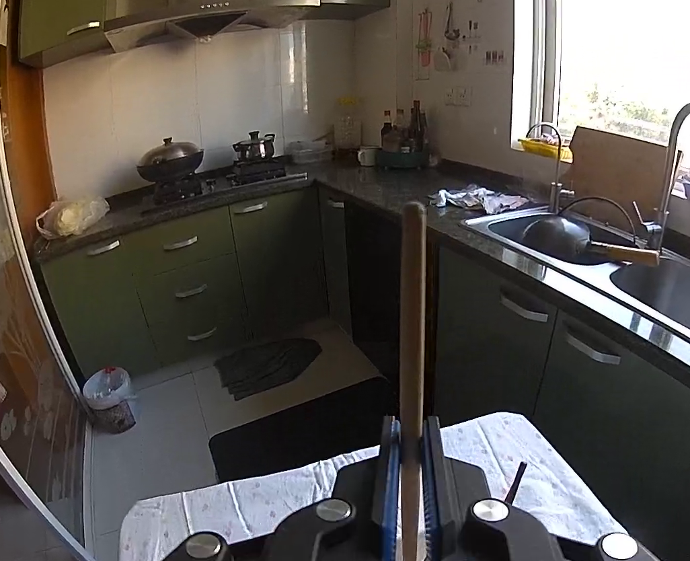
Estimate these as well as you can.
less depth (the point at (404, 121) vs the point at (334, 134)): The point at (404, 121)
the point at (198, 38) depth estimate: 1.7 m
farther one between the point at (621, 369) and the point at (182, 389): The point at (182, 389)
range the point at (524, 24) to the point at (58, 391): 2.3 m
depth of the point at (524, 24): 1.3 m
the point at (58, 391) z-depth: 1.3 m
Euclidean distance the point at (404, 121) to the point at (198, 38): 1.1 m
